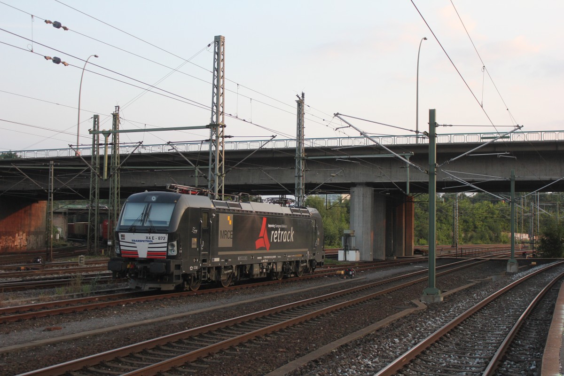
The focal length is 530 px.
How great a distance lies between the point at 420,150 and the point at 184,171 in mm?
20249

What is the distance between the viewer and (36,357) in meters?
8.77

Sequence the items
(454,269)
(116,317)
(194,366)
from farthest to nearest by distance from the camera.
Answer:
(454,269) → (116,317) → (194,366)

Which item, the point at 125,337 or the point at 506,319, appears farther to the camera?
the point at 506,319

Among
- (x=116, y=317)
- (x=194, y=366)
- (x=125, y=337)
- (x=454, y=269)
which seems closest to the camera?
(x=194, y=366)

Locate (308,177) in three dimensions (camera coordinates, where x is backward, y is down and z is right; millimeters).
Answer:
(-43750, -832, 2186)

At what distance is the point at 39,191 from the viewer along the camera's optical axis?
161ft

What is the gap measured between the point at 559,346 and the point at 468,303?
8369mm

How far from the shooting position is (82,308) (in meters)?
13.9

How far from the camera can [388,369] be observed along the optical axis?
827 centimetres

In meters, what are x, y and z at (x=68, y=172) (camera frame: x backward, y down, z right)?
(-48.91, -1.41, -19.62)

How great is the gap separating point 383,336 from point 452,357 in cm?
163

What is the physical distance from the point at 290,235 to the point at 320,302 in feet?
25.7

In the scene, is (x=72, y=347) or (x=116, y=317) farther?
(x=116, y=317)

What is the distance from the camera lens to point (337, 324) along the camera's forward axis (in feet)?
42.5

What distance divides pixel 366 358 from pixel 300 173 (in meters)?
22.0

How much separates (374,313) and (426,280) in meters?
12.0

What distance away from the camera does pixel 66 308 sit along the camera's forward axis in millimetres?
13406

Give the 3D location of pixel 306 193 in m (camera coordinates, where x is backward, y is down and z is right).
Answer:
(-52.12, 0.58, 2.42)

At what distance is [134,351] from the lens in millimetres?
9273

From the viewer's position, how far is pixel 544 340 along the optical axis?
37.8ft

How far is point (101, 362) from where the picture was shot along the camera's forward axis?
8.50 meters
